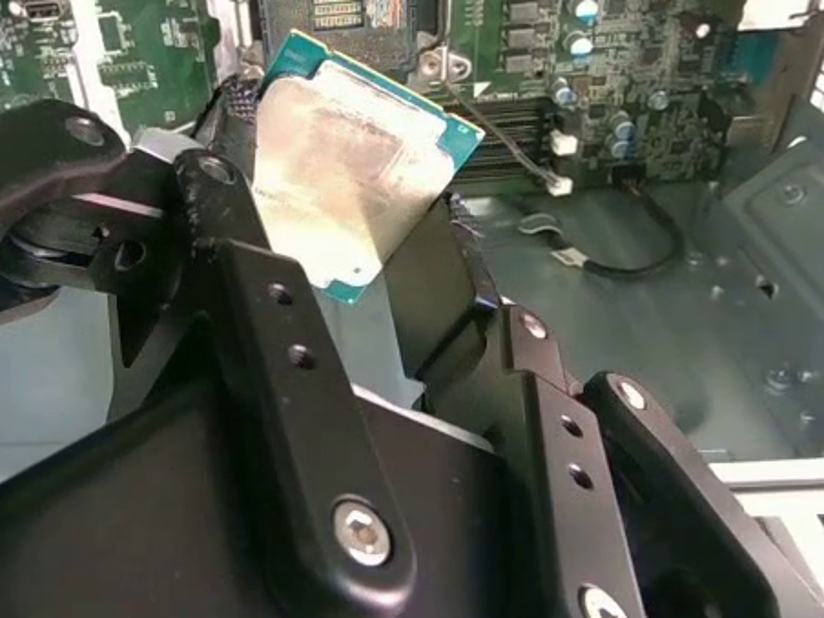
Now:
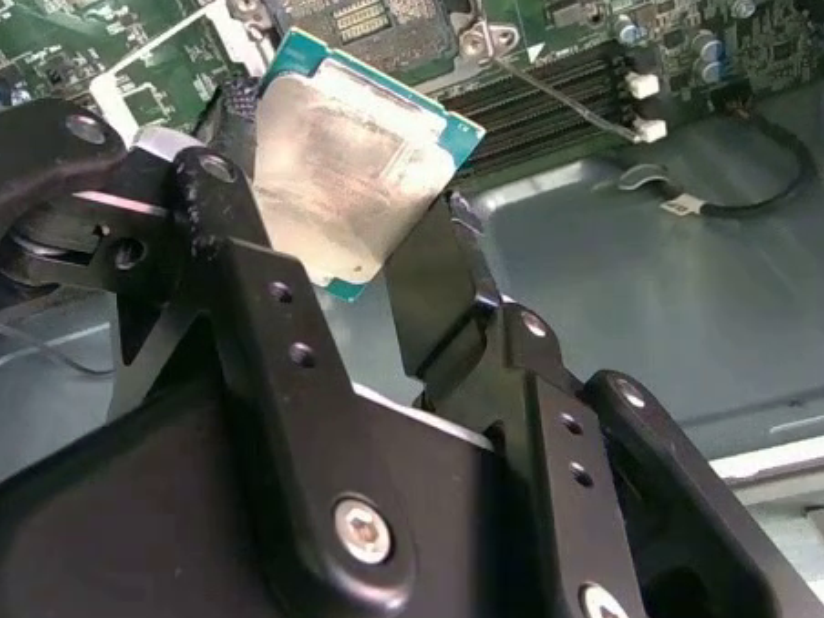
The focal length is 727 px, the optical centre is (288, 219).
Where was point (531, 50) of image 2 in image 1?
[477, 85]
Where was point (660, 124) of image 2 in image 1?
[568, 182]
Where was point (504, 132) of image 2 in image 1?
hidden
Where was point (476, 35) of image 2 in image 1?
[435, 57]
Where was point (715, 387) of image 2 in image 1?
hidden
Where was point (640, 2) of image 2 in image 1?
[579, 71]
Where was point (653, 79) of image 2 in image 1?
[573, 141]
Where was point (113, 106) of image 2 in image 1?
[87, 22]
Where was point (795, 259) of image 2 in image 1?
[651, 323]
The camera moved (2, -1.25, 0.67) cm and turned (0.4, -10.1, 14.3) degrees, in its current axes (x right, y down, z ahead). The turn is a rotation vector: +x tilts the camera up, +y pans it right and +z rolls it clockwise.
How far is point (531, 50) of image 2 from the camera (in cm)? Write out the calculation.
In image 1: (477, 85)
Lens distortion: small
With the camera's turn undone = (477, 85) rotated by (-0.4, 10.1, -14.3) degrees = (578, 21)
Shift in x = 578 - 531 = 47 px
Pixels from centre = 578 - 288 = 290 px
Depth = (focal length * move right - pixels from centre * move ahead) / shift = (727 * 2 - 290 * 0.67) / 47 = (1454 - 194.3) / 47 = 1259.7 / 47 = 26.8 cm
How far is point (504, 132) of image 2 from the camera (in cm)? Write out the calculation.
In image 1: hidden, so can't triangulate
Depth ~ 28.8 cm
